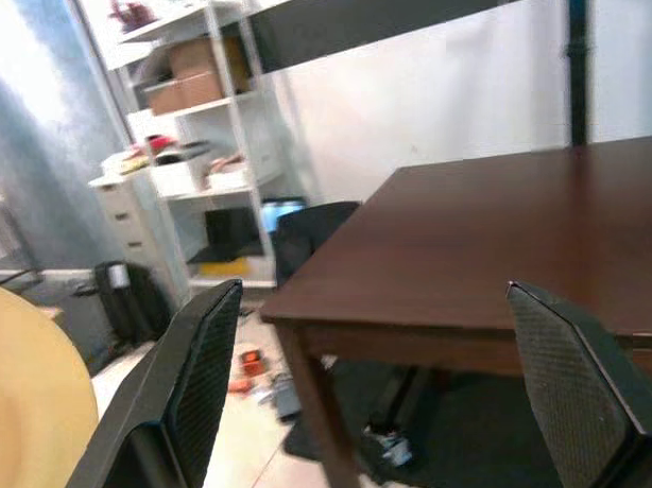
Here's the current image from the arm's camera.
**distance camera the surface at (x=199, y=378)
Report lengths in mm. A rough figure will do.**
78 millimeters

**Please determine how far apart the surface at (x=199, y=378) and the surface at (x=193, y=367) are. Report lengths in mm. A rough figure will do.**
3 millimeters

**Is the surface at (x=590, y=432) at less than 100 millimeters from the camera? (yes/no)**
Yes

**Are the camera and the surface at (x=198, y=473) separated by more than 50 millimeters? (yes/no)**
Yes

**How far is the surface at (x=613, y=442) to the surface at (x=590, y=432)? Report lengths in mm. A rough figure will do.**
6 millimeters

